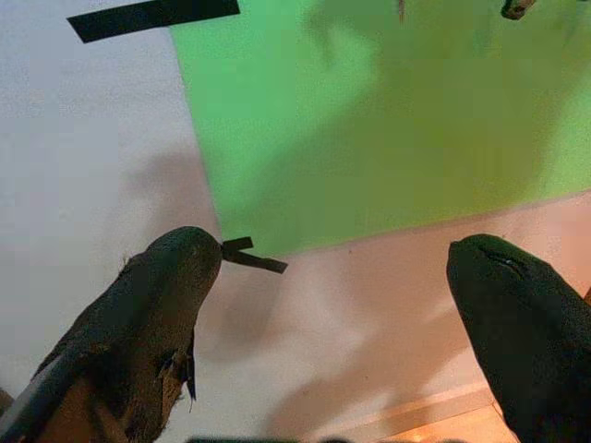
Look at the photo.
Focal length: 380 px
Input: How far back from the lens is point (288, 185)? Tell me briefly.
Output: About 40.6 cm from the camera.
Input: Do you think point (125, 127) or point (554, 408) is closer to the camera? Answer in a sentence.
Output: That would be point (554, 408).
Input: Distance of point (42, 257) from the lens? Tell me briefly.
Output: Around 38.4 cm.
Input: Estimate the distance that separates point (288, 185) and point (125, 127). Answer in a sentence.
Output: The distance is about 16.6 cm.
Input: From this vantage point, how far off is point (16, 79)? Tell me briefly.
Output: Roughly 28.8 cm.
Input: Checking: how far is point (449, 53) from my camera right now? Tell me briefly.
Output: 36.3 cm.
